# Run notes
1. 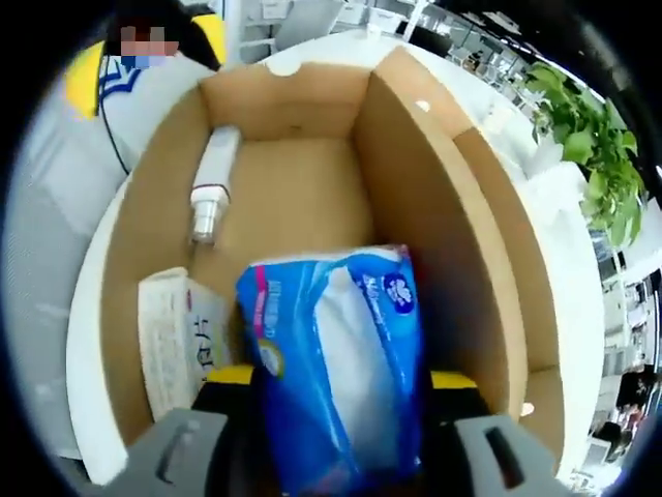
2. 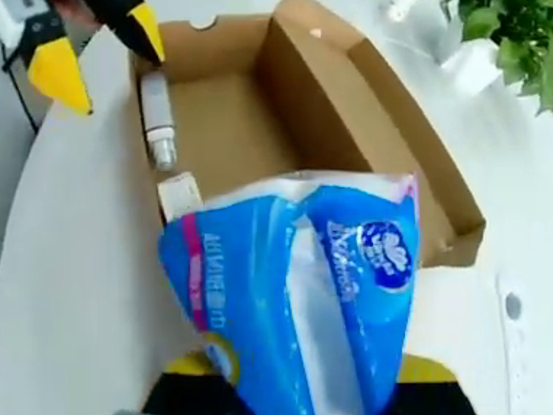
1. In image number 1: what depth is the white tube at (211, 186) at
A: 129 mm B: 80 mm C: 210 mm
A
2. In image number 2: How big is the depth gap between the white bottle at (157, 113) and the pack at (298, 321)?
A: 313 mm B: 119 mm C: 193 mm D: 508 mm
C
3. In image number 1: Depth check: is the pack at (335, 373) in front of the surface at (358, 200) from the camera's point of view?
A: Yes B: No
A
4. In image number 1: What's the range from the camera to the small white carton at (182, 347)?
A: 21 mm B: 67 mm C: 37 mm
B
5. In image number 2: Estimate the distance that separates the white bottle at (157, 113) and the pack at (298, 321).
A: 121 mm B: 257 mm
B
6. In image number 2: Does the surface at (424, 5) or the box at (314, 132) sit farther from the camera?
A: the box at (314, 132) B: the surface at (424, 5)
B
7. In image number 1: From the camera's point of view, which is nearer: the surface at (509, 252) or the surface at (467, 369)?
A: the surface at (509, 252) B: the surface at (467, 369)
B
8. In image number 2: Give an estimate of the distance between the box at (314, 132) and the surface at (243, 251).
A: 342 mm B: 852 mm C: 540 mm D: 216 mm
D
